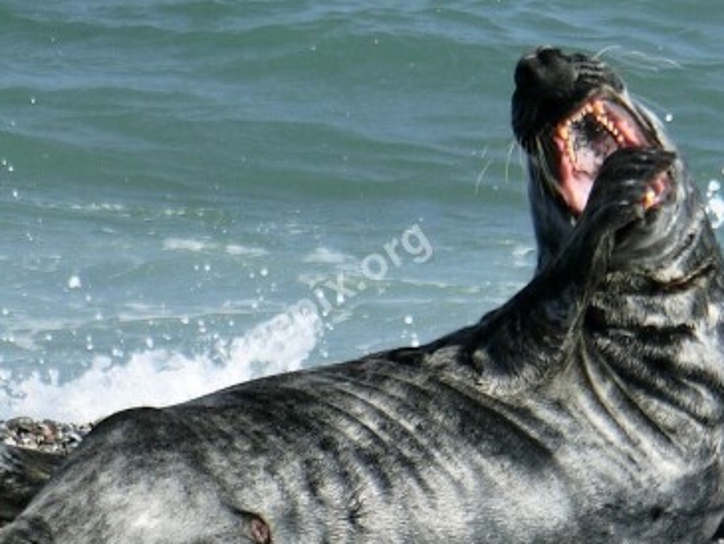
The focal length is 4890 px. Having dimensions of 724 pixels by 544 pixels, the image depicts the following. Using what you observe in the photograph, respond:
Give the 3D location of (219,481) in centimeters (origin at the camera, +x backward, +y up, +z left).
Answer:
(-1294, -55, 38)

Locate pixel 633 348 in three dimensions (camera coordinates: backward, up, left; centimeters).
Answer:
(-1490, -23, -83)

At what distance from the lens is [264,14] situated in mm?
38707

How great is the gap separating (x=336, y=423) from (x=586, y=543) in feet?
2.62

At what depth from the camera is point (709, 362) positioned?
15.1 metres

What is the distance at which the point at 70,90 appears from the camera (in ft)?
116

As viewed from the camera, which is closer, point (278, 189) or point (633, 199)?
point (633, 199)

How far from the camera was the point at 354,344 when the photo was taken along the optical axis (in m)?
26.0

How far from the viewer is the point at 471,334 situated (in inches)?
586

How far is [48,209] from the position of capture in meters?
31.8

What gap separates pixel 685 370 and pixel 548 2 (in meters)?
23.8

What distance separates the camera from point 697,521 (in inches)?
575

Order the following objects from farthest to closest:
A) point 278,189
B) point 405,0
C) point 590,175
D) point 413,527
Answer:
point 405,0 → point 278,189 → point 590,175 → point 413,527

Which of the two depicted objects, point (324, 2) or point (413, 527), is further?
point (324, 2)

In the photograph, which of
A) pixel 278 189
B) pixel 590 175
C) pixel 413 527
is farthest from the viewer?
pixel 278 189

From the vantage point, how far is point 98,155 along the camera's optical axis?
33.5 meters

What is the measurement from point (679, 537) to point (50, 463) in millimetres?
2727

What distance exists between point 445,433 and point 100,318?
13160mm

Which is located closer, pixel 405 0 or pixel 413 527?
pixel 413 527

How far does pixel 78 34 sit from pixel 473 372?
2362 centimetres

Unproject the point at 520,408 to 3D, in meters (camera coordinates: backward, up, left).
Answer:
(-14.26, -0.40, -0.46)

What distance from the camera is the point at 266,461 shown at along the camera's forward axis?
13.2 m

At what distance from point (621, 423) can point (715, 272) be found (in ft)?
3.74
